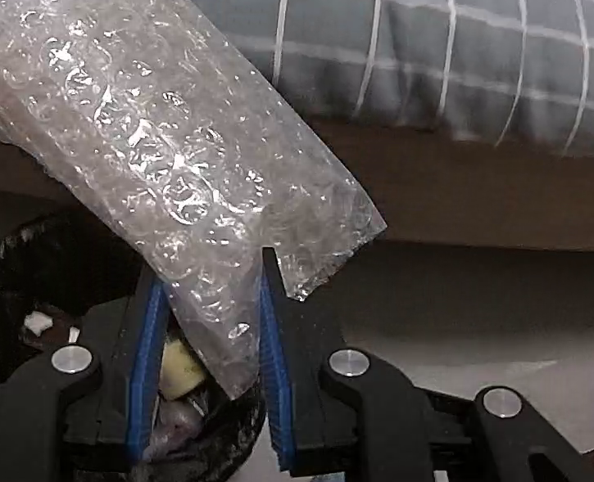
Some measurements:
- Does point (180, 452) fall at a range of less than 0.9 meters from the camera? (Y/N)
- Y.
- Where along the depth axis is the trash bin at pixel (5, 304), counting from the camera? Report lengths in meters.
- Measured from the camera, the trash bin at pixel (5, 304) is 0.422 meters away.
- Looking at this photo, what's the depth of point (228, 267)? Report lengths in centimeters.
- Relative to the camera, point (228, 267) sits at a depth of 11.0 centimeters.
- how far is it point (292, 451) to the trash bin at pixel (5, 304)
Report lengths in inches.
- The real-world distance between point (292, 451) and the trash bin at pixel (5, 304) is approximately 17.6 inches.
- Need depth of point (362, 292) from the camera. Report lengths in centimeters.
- From the viewpoint of this photo, point (362, 292) is 71.6 centimeters away.
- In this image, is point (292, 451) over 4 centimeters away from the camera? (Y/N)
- Y.
